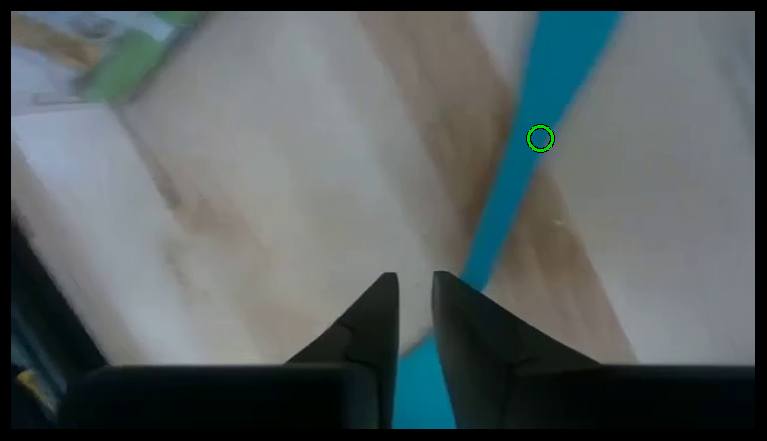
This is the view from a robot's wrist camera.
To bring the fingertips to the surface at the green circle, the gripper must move 33 millimetres to the right, 42 millimetres up and 9 millimetres forward.
